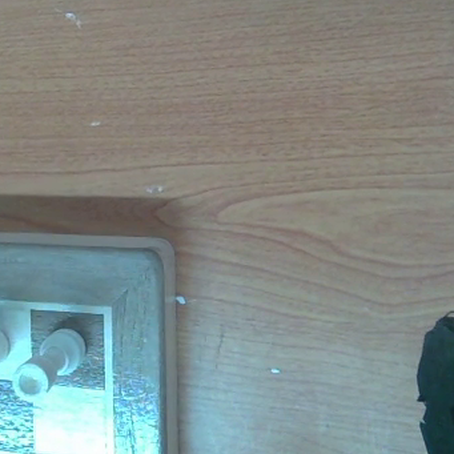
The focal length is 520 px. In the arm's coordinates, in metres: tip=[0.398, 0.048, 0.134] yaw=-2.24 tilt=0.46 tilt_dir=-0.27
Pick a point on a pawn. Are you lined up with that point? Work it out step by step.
Pawn: at (49, 358)
Where the gripper would land: (234, 230)
Gap right in the picture ≈ -0.061 m
Gap up in the picture ≈ -0.041 m
Picture right, in the arm's axes = (cos(yaw), sin(yaw)) = (cos(-2.24), sin(-2.24)) = (-0.620, -0.784)
Picture up, in the arm's axes = (-sin(yaw), cos(yaw)) = (0.784, -0.620)
Move = gap right * picture right + gap up * picture up = -0.061 * (-0.620, -0.784) + (-0.041) * (0.784, -0.620) = (0.006, 0.073) m
Goal = tip + move = (0.398, 0.048) + (0.006, 0.073) = (0.404, 0.121) m
Length of the move = sqrt(0.006^2 + 0.073^2) = 0.073 m
Lined up (within 0.02 m)? 0.073 >= 0.02, so no
